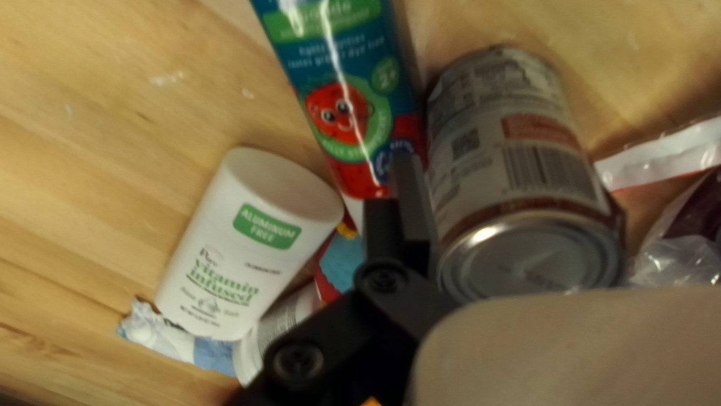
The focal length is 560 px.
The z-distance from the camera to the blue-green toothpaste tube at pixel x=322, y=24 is 0.169 m.
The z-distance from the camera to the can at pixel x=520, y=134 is 0.168 m.
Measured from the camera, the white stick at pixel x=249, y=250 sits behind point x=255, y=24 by 0.040 m.
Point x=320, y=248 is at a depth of 0.264 m.
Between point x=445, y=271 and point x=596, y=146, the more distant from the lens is point x=596, y=146.
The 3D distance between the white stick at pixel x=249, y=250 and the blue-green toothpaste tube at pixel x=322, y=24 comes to 0.110 m.
